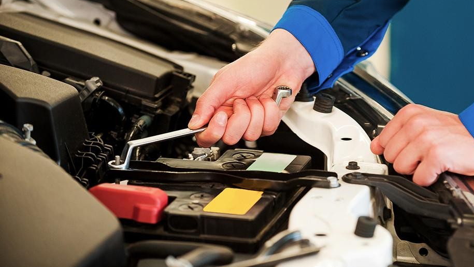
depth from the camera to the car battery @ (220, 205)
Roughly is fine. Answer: ~102 cm.
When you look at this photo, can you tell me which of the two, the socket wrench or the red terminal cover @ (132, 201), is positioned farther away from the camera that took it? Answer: The socket wrench.
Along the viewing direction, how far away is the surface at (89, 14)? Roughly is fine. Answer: ~163 cm.
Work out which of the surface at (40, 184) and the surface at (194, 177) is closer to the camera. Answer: The surface at (40, 184).
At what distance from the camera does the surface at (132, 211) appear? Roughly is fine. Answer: ~101 cm.
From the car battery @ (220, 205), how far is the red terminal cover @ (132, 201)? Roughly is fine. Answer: ~10 cm.
